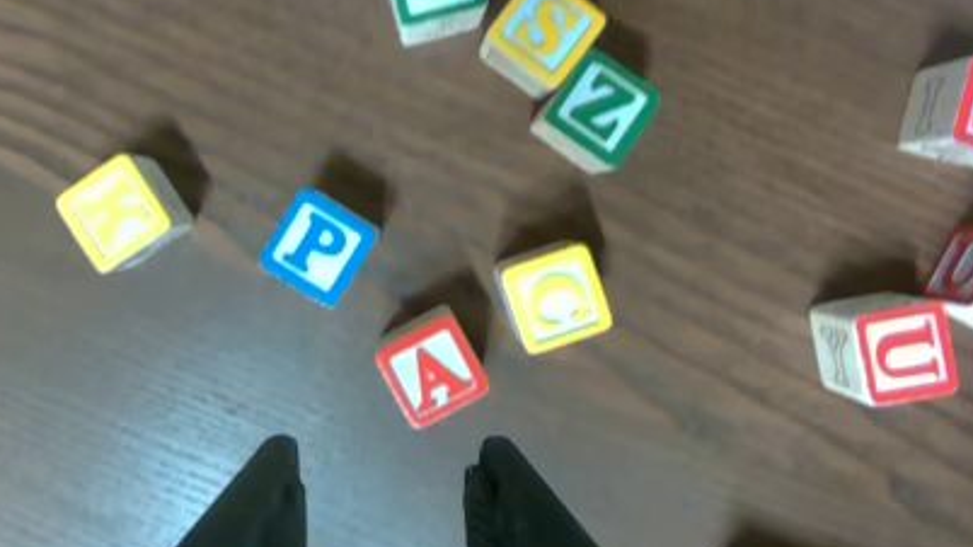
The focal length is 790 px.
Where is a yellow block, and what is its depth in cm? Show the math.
Location: (553, 289)
Opposite edges: (540, 252), (569, 342)
Span in the image = √((569 − 540)² + (342 − 252)²) = 95 px
Real span ≈ 3.1 cm
Distance = focal length × real span ÷ span in the image = 790 × 3.1 ÷ 95 = 25.8 cm
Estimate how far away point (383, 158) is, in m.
0.294
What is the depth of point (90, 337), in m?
0.297
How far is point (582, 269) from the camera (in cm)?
26.0
